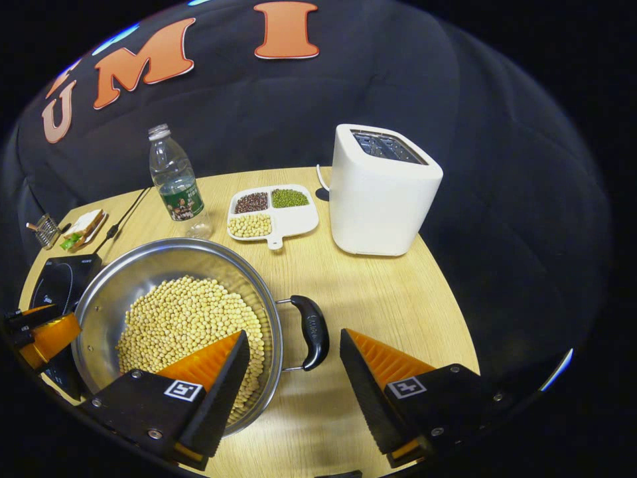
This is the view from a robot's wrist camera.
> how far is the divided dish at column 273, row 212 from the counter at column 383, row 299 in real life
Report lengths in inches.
It's about 9.2 inches.
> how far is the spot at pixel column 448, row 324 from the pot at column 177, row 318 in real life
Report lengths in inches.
It's about 13.6 inches.
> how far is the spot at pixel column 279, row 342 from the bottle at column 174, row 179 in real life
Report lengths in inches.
It's about 10.2 inches.
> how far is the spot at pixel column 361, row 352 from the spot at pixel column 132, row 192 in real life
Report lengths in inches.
It's about 28.3 inches.
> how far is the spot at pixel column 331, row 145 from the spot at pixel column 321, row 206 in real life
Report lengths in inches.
It's about 11.0 inches.
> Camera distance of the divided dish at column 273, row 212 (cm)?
Around 35.3 centimetres.
